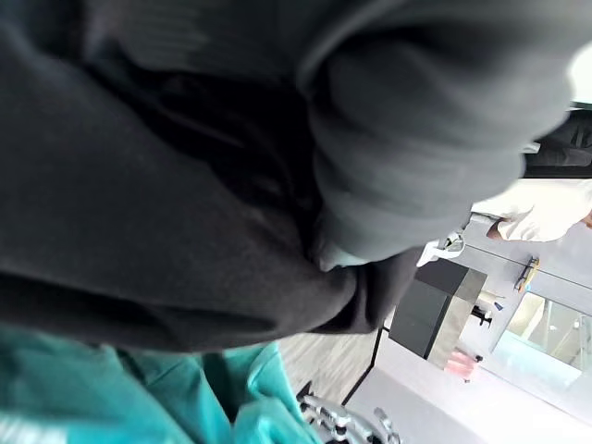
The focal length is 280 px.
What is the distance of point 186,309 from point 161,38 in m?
0.07

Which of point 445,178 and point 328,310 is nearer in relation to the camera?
point 445,178

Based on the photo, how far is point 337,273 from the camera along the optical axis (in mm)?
98

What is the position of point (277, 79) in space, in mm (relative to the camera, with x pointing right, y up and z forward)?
(-7, 42, 77)

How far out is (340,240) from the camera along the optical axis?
0.255 feet

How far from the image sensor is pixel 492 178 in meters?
0.06

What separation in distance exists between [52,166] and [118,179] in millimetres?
15

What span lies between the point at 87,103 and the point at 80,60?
1.2 centimetres

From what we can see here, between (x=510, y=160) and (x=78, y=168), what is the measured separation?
0.10 metres

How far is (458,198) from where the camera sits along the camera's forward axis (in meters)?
0.07

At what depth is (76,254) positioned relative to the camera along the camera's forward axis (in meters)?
0.07

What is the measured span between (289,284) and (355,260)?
22 mm

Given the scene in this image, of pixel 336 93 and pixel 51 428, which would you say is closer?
pixel 336 93

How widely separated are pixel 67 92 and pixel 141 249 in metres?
0.04

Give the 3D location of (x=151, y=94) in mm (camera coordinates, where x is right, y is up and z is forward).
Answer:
(-43, 39, 80)

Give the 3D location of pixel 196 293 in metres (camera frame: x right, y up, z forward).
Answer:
(-0.030, -0.018, 0.079)

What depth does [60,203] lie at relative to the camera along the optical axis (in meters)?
0.07

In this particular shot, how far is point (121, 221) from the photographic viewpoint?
73mm

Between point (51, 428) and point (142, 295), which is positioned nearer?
point (142, 295)

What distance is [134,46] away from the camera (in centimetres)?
7.4

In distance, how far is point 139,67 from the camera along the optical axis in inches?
3.10
